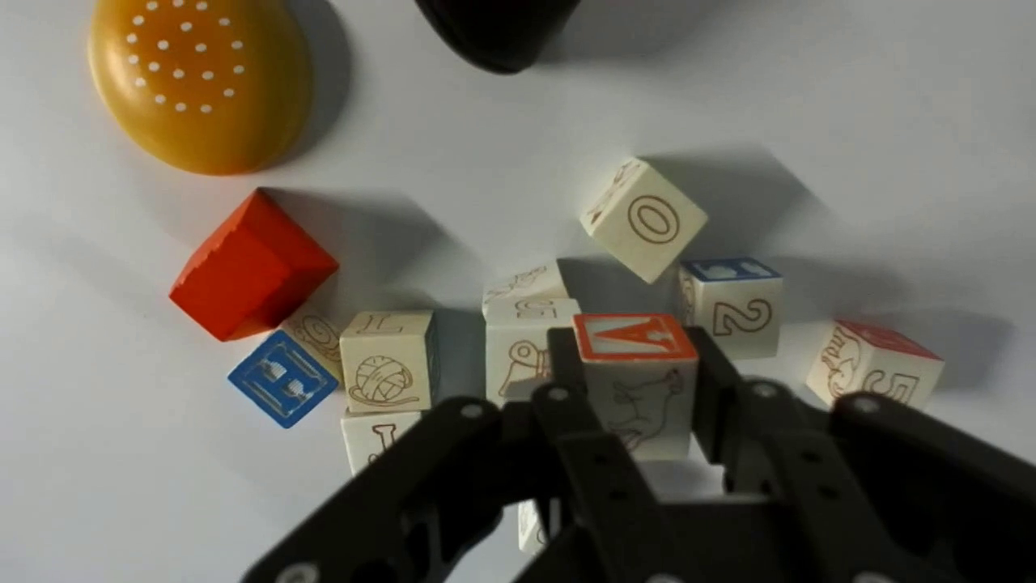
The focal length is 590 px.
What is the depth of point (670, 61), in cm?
21.1
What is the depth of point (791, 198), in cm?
22.9
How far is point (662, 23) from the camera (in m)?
0.207
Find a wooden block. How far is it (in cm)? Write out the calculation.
Location: (256, 268)
Endpoints: (202, 326), (298, 226)
Size in the image = sqrt((298 - 202)^2 + (326 - 226)^2) = 139 px
Physical size ≈ 4.8 cm
Distance = focal length * physical size / size in the image = 590 * 4.8 / 139 = 20.4 cm
